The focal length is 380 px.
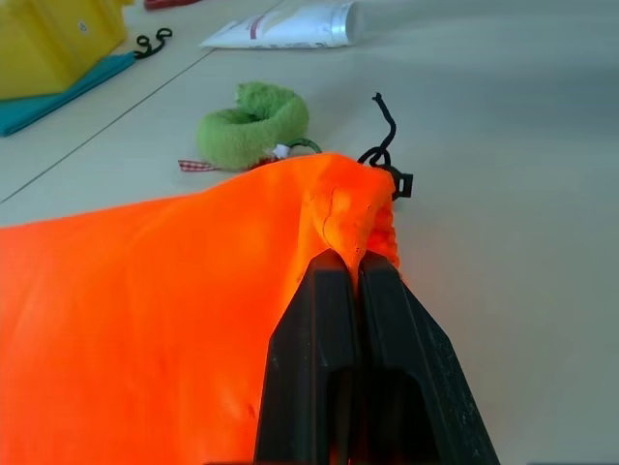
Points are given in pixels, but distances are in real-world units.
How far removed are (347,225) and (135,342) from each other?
0.084 metres

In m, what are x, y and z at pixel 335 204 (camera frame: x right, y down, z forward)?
(0.007, -0.008, 0.100)

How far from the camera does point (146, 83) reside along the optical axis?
13.32 inches

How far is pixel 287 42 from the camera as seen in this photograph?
1.076 ft

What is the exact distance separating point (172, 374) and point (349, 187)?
0.077 meters

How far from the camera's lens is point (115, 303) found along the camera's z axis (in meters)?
0.137

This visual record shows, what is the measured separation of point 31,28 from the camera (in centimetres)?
31.7

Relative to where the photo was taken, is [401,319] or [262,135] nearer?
[401,319]

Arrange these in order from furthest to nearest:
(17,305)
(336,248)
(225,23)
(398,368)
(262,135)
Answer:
1. (225,23)
2. (262,135)
3. (17,305)
4. (336,248)
5. (398,368)

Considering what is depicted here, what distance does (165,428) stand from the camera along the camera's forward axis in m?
0.108

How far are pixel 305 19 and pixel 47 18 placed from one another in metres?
0.226

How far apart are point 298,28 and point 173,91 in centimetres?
11.7

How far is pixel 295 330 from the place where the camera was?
6.7 cm

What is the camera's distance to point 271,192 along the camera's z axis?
136mm

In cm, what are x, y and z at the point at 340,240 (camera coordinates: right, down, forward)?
(0.7, 0.2, 8.8)

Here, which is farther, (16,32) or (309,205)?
(16,32)

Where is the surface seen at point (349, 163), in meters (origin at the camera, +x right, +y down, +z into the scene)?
(0.013, -0.022, 0.118)

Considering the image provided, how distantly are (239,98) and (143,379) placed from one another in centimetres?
16.1

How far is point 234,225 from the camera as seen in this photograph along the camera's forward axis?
0.139m

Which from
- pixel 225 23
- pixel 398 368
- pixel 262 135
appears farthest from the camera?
pixel 225 23

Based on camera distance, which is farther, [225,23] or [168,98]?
[225,23]

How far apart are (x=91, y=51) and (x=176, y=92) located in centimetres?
14.7

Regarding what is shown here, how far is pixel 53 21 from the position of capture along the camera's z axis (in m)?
0.338
